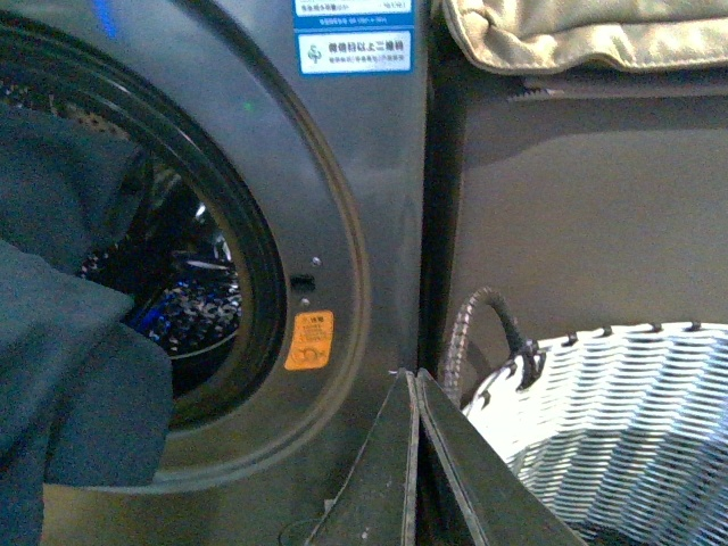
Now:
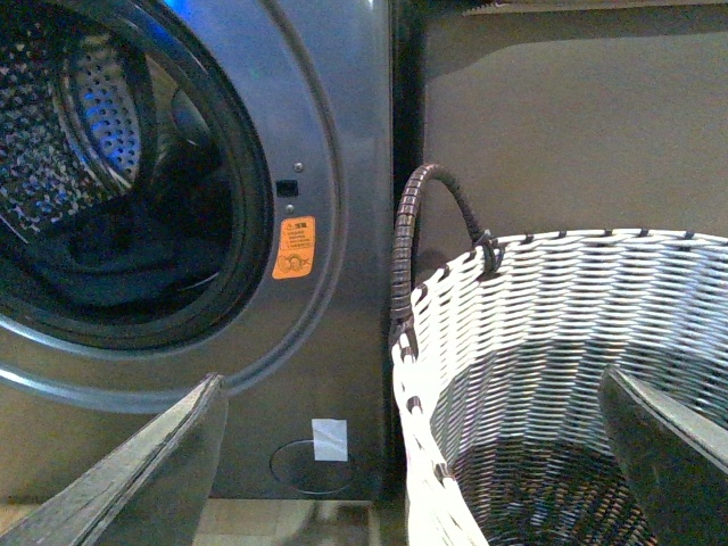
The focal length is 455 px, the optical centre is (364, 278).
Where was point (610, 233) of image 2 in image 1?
[658, 328]
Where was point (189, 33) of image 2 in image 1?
[193, 124]
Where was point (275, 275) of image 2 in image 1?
[288, 367]
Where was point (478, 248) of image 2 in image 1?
[518, 359]
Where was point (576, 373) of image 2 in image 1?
[609, 460]
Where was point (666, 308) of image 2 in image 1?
[713, 402]
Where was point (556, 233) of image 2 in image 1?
[601, 331]
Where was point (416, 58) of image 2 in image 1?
[452, 146]
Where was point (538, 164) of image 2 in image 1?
[583, 256]
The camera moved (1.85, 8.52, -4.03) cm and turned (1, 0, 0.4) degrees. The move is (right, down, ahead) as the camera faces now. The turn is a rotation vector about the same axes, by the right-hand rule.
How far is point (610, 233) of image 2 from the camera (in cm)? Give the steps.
Match in image 1: (658, 328)
Lens distortion: small
With the camera's turn undone = (658, 328) rotated by (-1, 0, -0.4) degrees = (659, 334)
Disparity in y = 334 - 233 = 101 px
Pixels from centre = 334 - 278 = 56 px
Depth = (focal length * move down - pixels from centre * move ahead) / disparity = (455 * 8.52 - 56 * (-4.03)) / 101 = (3876.6 - (-225.68)) / 101 = 4102.28 / 101 = 40.6 cm
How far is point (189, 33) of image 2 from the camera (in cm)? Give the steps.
Match in image 1: (193, 124)
Lens distortion: small
With the camera's turn undone = (193, 124) rotated by (-1, 0, -0.4) degrees = (193, 134)
Disparity in y = 134 - 33 = 101 px
Pixels from centre = 134 - 278 = -144 px
Depth = (focal length * move down - pixels from centre * move ahead) / disparity = (455 * 8.52 - (-144) * (-4.03)) / 101 = (3876.6 - 580.32) / 101 = 3296.28 / 101 = 32.6 cm
